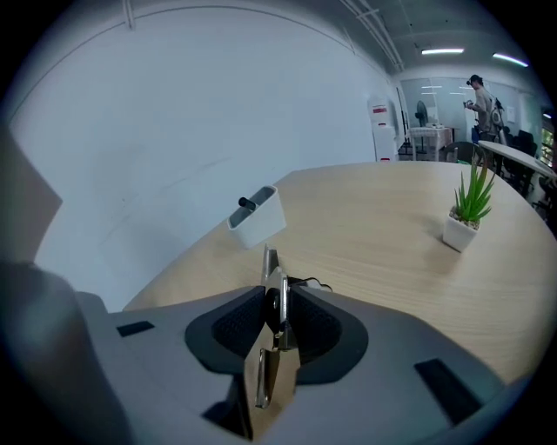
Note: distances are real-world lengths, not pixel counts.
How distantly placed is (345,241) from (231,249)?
256mm

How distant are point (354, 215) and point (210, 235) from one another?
0.44 meters

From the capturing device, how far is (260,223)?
0.28 metres

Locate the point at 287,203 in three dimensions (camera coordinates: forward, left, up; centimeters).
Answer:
(41.2, -3.4, 5.9)

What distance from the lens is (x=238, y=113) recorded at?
0.56 metres

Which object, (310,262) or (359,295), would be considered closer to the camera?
(359,295)

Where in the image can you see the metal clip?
[277, 291]

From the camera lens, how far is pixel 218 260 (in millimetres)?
296

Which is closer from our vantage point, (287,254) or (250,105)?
(287,254)

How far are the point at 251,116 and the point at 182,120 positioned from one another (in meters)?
0.36

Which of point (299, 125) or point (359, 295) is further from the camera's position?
point (299, 125)

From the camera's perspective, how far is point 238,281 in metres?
0.22

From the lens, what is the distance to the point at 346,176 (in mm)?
429

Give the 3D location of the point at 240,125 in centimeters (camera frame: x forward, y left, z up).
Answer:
(58.4, 19.0, 51.0)

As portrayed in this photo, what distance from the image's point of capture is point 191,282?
259 millimetres

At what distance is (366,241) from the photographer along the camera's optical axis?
190 mm

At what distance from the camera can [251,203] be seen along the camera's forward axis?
237 mm

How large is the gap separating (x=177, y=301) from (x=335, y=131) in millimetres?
1467
